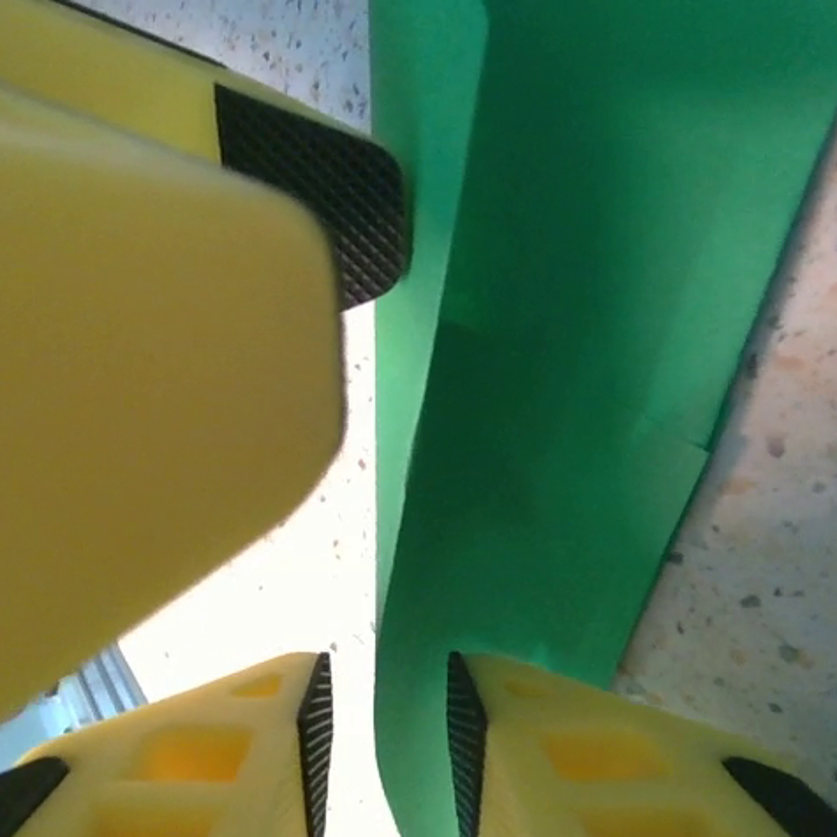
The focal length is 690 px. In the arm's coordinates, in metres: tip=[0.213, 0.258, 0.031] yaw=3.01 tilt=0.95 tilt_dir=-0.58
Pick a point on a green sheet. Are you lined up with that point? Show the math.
Green sheet: pixel (629, 145)
Spot straight below the gripper: (436, 668)
Offset right in the image ~ 0.022 m
Offset up in the image ~ 0.069 m
Image right, in the arm's axes = (cos(yaw), sin(yaw)) = (cos(3.01), sin(3.01)) = (-0.991, 0.131)
Image up, in the arm's axes = (-sin(yaw), cos(yaw)) = (-0.131, -0.991)
Move = offset right * image right + offset up * image up = 0.022 * (-0.991, 0.131) + 0.069 * (-0.131, -0.991) = (-0.031, -0.065) m
New position = tip + move = (0.213, 0.258) + (-0.031, -0.065) = (0.182, 0.193) m
Length of the move = sqrt((-0.031)**2 + (-0.065)**2) = 0.072 m
Lined up (within 0.02 m)? 0.072 >= 0.02, so no
